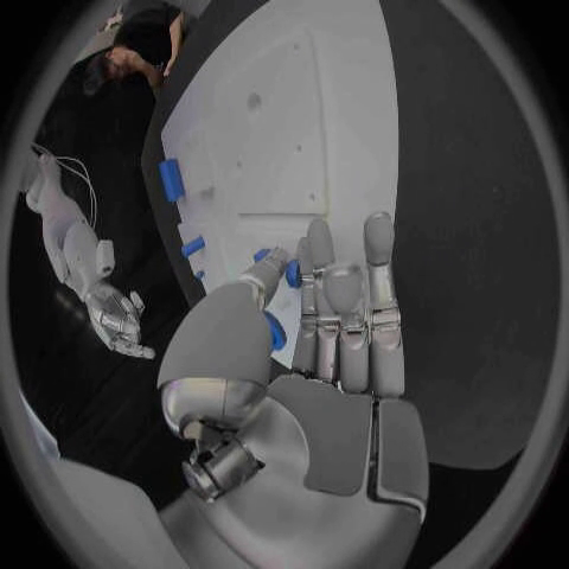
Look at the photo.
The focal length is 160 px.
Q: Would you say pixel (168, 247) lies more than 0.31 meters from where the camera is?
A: yes
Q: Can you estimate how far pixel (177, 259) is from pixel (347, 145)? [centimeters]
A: about 59.6 centimeters
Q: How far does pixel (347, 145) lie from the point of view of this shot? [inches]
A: about 3.5 inches
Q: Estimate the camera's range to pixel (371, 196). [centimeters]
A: about 9.5 centimeters
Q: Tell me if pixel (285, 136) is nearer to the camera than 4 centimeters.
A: no
